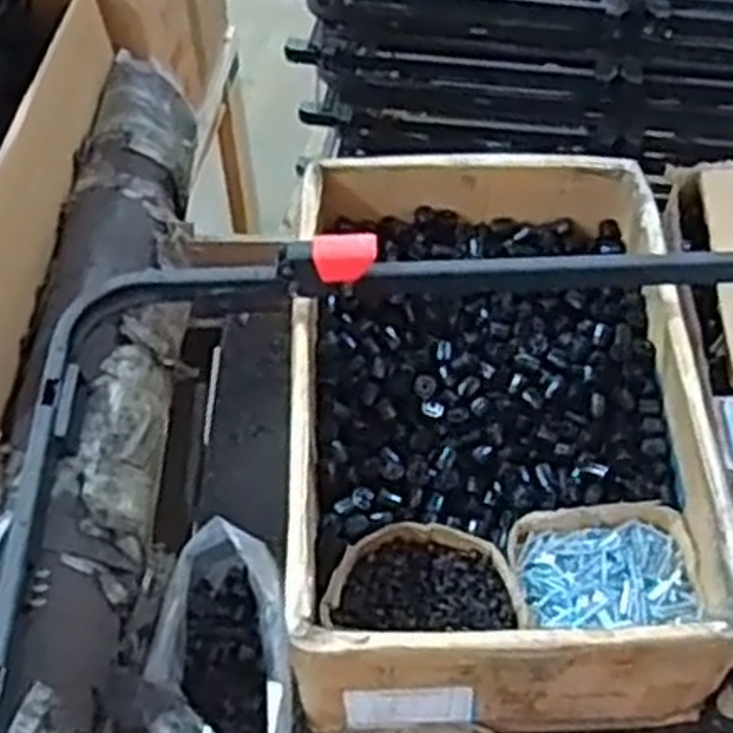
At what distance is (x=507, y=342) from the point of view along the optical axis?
3.406 ft

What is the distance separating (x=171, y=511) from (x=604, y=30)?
104.4 centimetres

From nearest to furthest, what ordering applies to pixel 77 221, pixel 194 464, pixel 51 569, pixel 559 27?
pixel 51 569 < pixel 77 221 < pixel 194 464 < pixel 559 27

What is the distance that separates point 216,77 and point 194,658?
87.1 cm

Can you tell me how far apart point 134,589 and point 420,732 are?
0.258 m

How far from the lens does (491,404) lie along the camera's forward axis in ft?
3.298

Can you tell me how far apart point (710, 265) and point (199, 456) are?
57.2 centimetres

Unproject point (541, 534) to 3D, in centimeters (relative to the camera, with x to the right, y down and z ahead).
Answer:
(15.5, 14.9, 92.7)

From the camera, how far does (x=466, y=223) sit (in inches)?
44.24

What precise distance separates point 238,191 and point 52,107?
2.044 feet

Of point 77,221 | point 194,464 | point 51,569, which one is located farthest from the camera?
point 194,464

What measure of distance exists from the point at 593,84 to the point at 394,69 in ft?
1.108

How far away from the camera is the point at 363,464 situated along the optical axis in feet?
3.216

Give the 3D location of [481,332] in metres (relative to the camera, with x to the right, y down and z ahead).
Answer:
(0.115, -0.034, 1.050)

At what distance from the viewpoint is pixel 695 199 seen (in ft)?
3.666

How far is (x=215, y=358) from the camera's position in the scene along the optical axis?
3.917ft

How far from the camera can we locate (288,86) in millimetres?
2555

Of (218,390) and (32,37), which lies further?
(218,390)

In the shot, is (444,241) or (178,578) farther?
(444,241)

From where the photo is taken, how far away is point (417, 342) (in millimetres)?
1052

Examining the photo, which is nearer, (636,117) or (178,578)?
(178,578)

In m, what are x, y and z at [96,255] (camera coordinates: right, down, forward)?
(-0.247, -0.102, 0.978)

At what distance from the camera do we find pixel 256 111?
258.9cm
